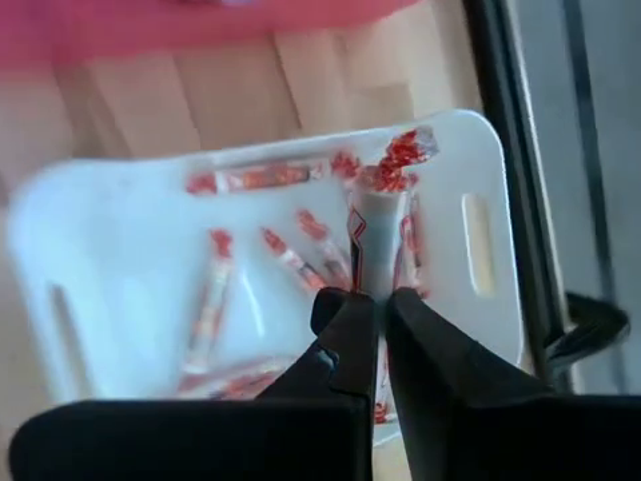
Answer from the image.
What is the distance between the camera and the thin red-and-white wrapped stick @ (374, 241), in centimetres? 10.0 cm
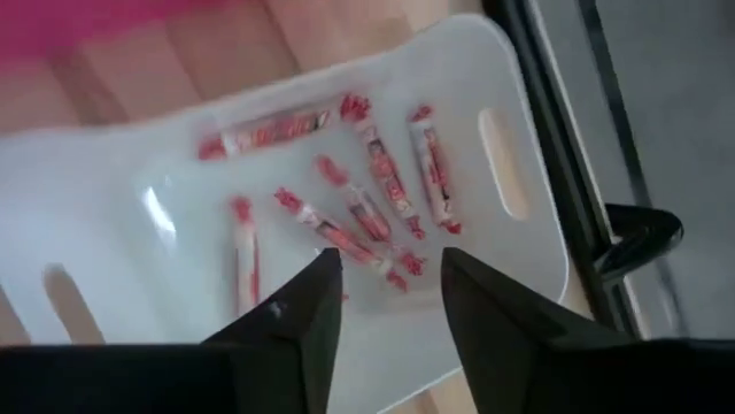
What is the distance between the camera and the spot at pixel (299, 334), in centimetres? 6.0 cm
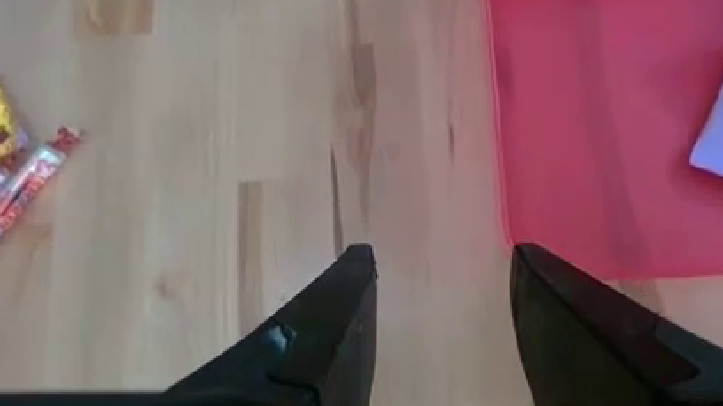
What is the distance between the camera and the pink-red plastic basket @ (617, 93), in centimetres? 25.7 cm
